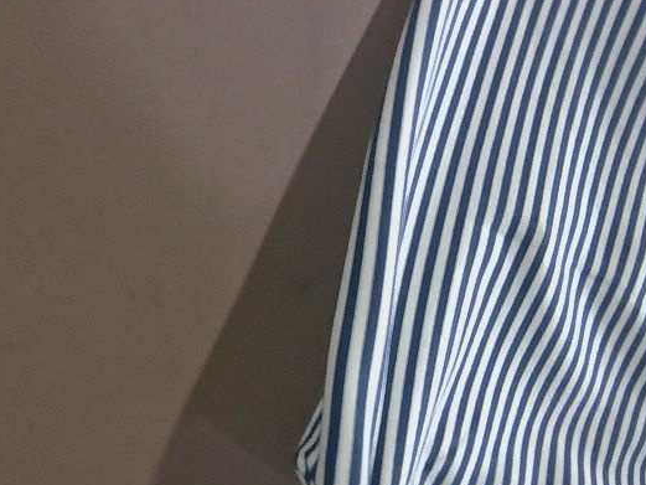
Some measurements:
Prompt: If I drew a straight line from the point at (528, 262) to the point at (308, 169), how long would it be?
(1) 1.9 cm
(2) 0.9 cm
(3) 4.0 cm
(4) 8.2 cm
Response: 4

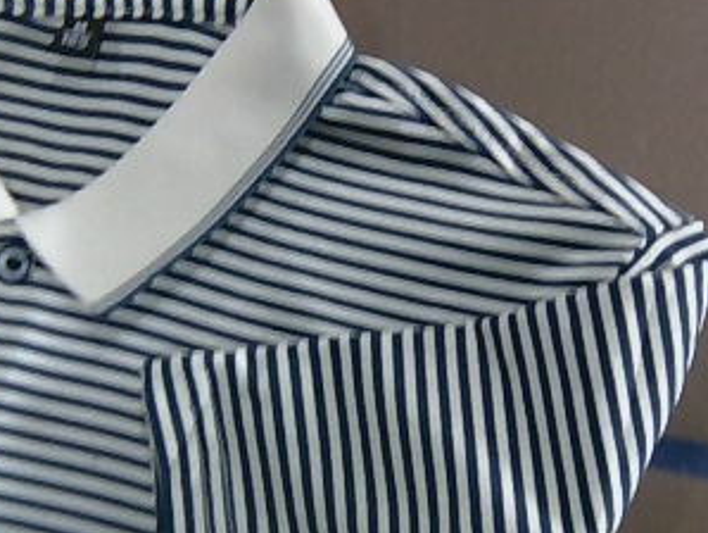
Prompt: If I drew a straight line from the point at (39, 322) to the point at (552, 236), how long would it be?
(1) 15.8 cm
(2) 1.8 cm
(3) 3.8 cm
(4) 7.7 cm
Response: 1

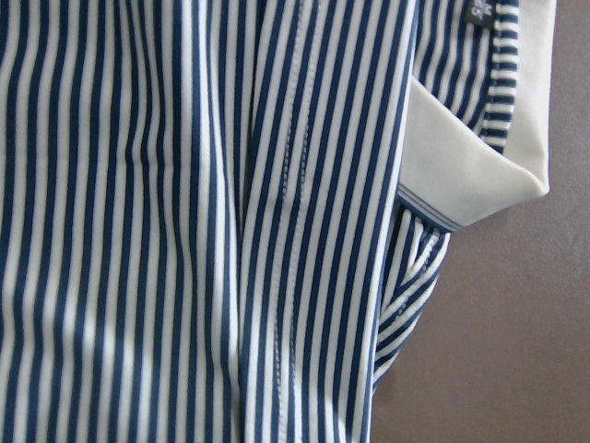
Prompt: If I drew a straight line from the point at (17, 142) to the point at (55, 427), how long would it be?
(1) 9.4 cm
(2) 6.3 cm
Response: 1

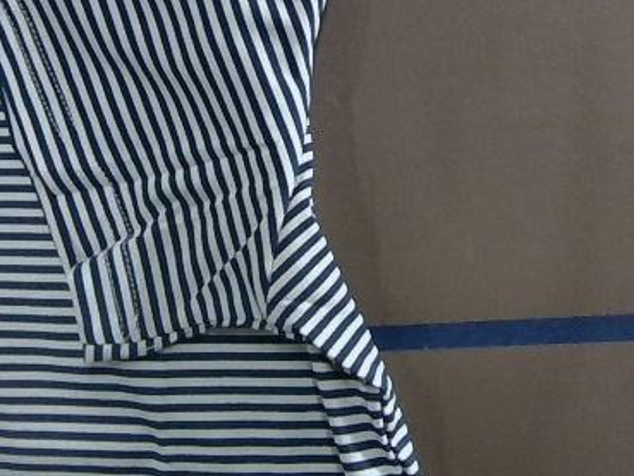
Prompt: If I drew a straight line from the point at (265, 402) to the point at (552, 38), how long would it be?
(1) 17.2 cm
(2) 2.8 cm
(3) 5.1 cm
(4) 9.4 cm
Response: 1

